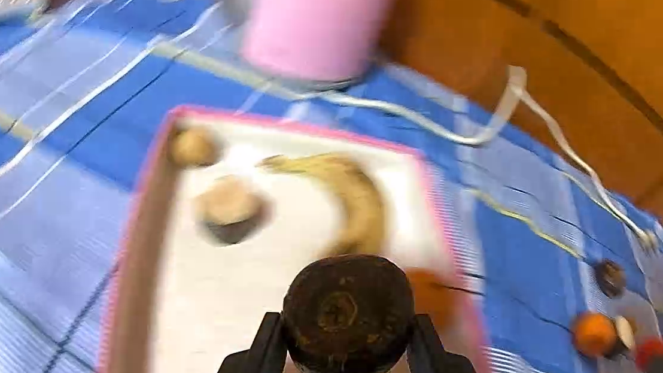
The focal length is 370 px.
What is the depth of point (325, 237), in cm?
23.4
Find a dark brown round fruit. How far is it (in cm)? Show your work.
Position in the image: (346, 309)
Edges: (283, 328), (413, 313)
Size in the image = sqrt((413 - 283)^2 + (328 - 313)^2) = 131 px
Physical size ≈ 4.0 cm
Distance = focal length * physical size / size in the image = 370 * 4.0 / 131 = 11.3 cm
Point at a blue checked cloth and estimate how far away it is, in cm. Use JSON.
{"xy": [54, 90], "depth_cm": 23.5}
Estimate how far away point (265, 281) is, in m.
0.201
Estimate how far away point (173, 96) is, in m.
0.274
